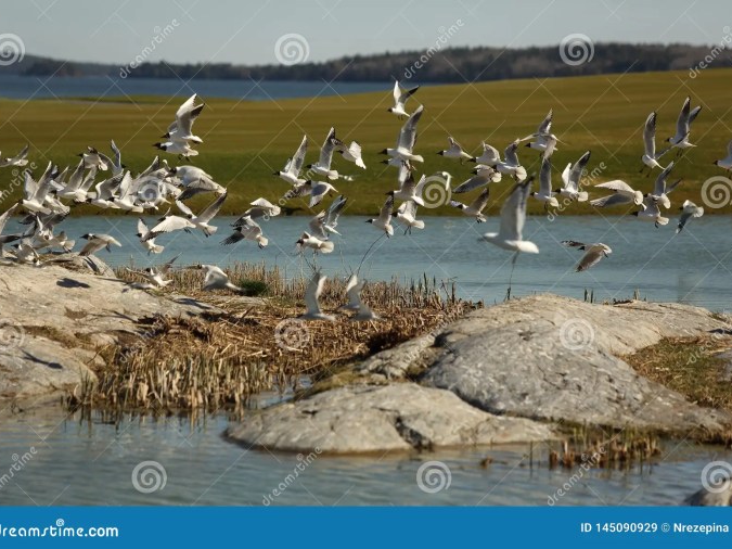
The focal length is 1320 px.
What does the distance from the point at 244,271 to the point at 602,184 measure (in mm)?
8690

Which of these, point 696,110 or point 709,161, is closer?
point 696,110

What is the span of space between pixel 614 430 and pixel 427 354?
2966 mm

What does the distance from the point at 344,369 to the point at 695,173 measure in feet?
136

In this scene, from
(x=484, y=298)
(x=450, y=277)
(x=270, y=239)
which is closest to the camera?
(x=484, y=298)

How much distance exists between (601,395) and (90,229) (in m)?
35.4

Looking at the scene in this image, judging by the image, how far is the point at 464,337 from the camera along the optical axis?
741 inches

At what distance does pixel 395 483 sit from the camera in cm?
1530

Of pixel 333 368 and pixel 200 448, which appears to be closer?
pixel 200 448

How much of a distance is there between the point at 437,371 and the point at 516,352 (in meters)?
1.10

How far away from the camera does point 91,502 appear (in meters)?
15.2

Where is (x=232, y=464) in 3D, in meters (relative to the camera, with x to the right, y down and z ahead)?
(-1.65, 2.35, 16.34)

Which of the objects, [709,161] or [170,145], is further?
[709,161]

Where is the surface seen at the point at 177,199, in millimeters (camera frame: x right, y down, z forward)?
(-3585, -1432, 25165)

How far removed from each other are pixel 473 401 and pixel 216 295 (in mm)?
10157

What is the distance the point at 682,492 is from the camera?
597 inches

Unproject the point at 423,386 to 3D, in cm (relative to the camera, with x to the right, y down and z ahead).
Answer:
(77, 149, 1764)

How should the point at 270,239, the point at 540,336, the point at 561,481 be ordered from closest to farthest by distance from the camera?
1. the point at 561,481
2. the point at 540,336
3. the point at 270,239

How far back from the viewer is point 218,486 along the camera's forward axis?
1553 cm

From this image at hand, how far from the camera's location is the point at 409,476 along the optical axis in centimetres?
1549

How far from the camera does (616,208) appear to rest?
179ft

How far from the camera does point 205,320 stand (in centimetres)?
2332

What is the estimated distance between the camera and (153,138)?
237ft
